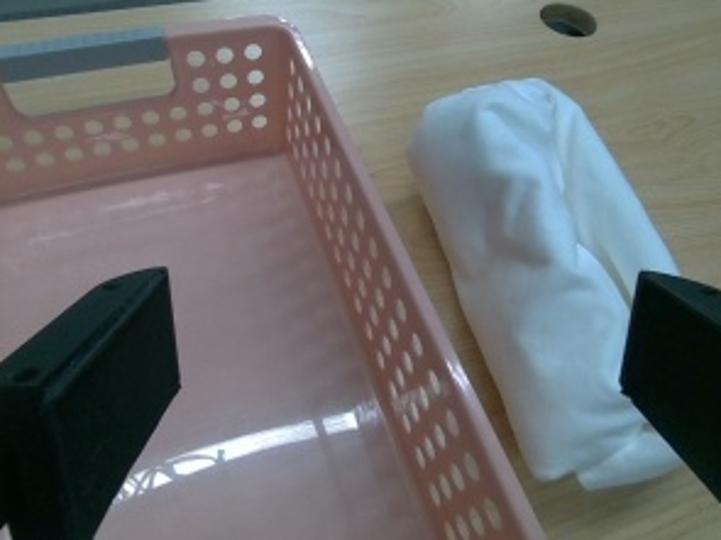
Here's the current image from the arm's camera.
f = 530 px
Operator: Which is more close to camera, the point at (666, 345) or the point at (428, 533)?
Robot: The point at (666, 345).
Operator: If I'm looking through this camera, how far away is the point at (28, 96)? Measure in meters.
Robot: 0.335 metres.
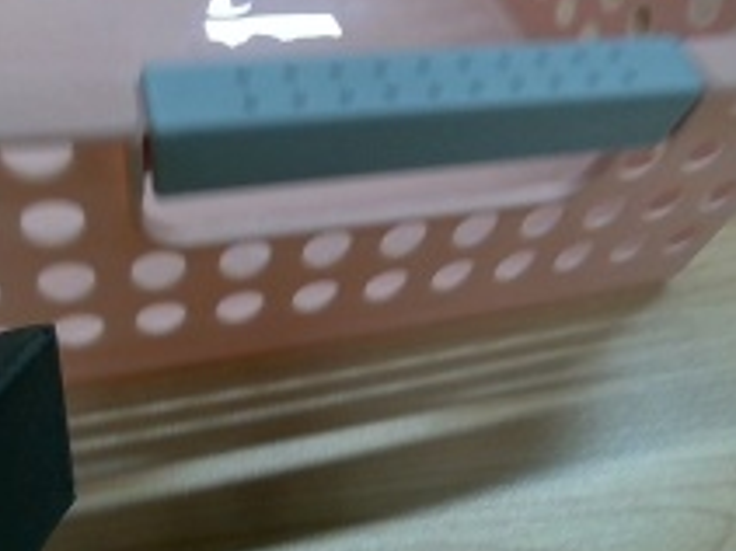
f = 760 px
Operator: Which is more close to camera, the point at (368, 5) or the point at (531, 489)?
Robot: The point at (531, 489).
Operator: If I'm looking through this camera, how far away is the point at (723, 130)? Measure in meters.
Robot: 0.144 metres.
